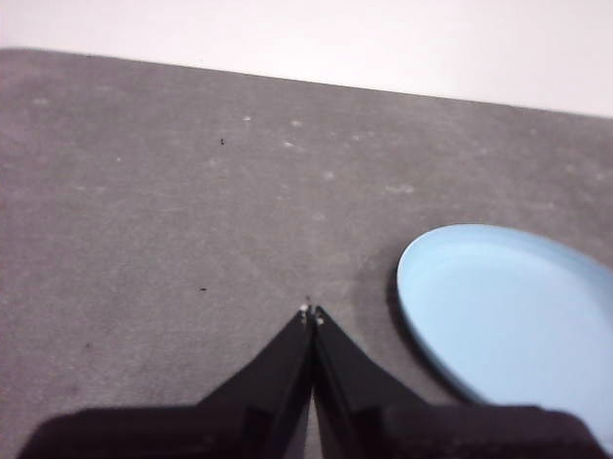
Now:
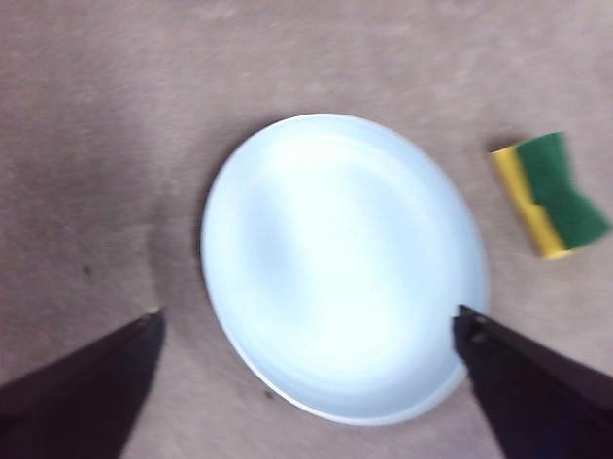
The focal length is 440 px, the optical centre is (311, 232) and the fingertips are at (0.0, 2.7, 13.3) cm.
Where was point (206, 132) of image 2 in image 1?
[395, 241]
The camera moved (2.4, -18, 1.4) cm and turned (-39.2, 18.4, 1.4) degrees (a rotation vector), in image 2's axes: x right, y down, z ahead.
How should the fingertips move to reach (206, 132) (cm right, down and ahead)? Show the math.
In image 1: (395, 241)
Lens distortion: small
Without the rotation = (395, 241) rotated by (39.2, -18.4, -1.4) degrees = (245, -114)
Parallax in y = -114 - 132 = -246 px
Pixels from centre = -114 - 232 = -346 px
Depth = (focal length × move down - pixels from centre × move ahead) / parallax = (440 × (-18) - (-346) × 1.4) / (-246) = (-7920 - (-484.4)) / (-246) = -7435.6 / (-246) = 30.2 cm
Right of the camera = (x - centre x) × depth / focal length = (206 - 311) × 30.2 / 440 = -7.2 cm
Down from the camera = (y - centre y) × depth / focal length = (132 - 232) × 30.2 / 440 = -6.9 cm
Offset = (right, down, depth) - fingertips = (-7.2, -6.9, 30.2) - (0.0, 2.7, 13.3) = (-7.2, -9.6, 16.9) cm
If I closed now, would that point be between the fingertips? no
